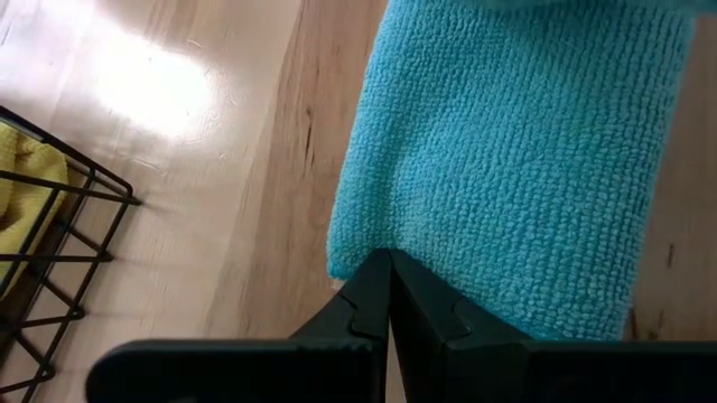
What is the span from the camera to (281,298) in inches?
4.66

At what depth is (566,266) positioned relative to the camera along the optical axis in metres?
0.086

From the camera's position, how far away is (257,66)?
0.144m

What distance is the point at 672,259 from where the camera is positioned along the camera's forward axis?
87 mm

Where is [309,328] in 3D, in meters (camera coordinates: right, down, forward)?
(-0.009, 0.021, 0.061)

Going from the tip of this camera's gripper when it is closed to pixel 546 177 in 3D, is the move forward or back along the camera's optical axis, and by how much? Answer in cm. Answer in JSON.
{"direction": "back", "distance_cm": 1.9}

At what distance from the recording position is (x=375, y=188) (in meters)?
0.106

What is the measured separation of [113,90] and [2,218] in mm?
71

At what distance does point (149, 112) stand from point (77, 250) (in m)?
0.067

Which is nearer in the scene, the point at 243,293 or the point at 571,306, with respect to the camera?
the point at 571,306

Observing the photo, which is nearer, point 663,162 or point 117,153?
point 663,162

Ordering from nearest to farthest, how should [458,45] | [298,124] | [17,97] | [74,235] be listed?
[458,45] < [298,124] < [74,235] < [17,97]

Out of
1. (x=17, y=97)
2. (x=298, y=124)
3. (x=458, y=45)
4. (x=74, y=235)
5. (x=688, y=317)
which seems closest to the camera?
(x=688, y=317)

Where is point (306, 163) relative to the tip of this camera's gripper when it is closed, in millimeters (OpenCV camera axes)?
(-29, -33, 17)

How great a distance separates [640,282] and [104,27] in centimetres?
24.7

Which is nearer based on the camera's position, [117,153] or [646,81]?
[646,81]

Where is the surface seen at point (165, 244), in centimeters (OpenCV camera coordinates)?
(-7.6, 1.5, 13.9)

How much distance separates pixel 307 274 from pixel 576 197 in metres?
0.079

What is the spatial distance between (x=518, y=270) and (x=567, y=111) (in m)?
0.043

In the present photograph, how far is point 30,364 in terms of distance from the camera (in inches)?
5.84

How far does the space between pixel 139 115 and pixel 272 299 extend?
0.107 metres

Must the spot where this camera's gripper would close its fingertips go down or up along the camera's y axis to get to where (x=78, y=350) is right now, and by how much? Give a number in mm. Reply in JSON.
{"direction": "down", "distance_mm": 39}

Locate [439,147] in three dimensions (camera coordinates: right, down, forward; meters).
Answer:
(0.022, -0.016, 0.103)

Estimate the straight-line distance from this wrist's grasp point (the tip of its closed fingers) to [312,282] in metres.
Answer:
0.027

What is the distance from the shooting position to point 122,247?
0.146 meters

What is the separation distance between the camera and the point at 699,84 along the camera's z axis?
0.305 feet

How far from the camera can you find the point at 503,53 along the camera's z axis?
10.2 cm
